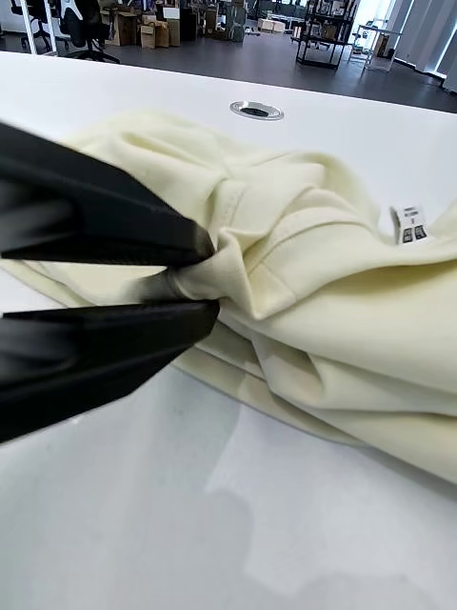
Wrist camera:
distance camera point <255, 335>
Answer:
Roughly 4.0 inches.
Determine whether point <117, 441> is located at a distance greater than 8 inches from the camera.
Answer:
No.
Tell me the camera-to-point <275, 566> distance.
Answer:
Roughly 2.9 inches.
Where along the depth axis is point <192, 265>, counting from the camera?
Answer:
Roughly 3.1 inches.
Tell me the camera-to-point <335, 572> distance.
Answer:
Roughly 3.0 inches.
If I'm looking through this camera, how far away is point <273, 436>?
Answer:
Roughly 3.8 inches.
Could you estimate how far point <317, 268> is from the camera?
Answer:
Roughly 3.4 inches.
